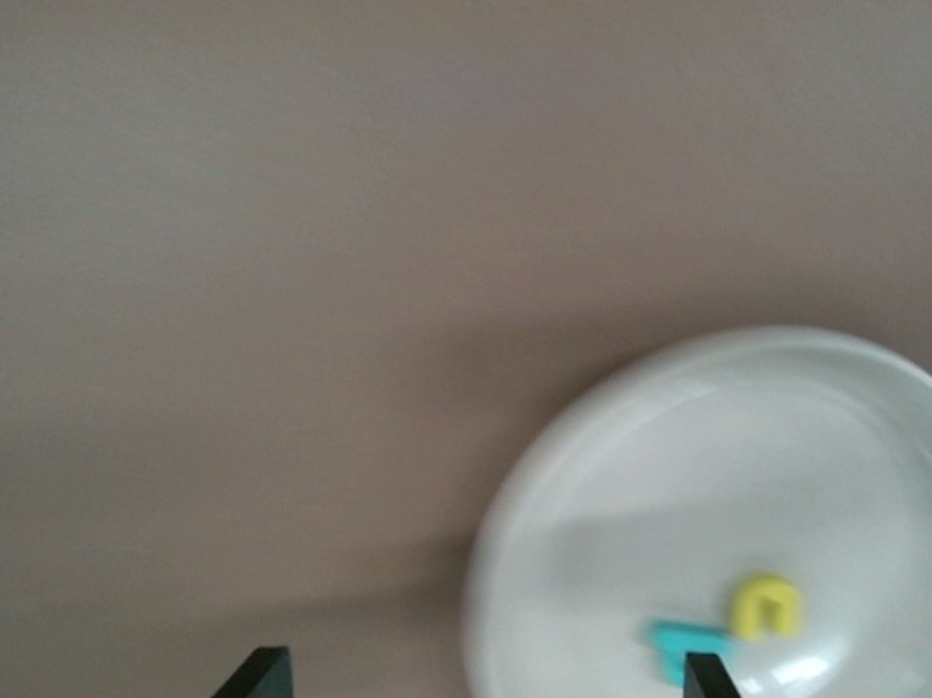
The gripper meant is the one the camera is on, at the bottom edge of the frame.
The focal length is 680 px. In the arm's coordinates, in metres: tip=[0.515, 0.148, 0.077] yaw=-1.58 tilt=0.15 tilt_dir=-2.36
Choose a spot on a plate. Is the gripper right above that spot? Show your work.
Plate: pixel (552, 522)
Spot straight below the gripper: (482, 552)
Error right in the image ~ 0.025 m
Error up in the image ~ 0.009 m
Image right, in the arm's axes = (cos(yaw), sin(yaw)) = (cos(-1.58), sin(-1.58)) = (-0.009, -1.000)
Image up, in the arm's axes = (-sin(yaw), cos(yaw)) = (1.000, -0.009)
Move = error right * image right + error up * image up = 0.025 * (-0.009, -1.000) + 0.009 * (1.000, -0.009) = (0.009, -0.025) m
New position = tip + move = (0.515, 0.148) + (0.009, -0.025) = (0.524, 0.123) m
Distance to move = sqrt(0.009**2 + (-0.025)**2) = 0.027 m
Lined up (within 0.02 m)? 0.027 >= 0.02, so no
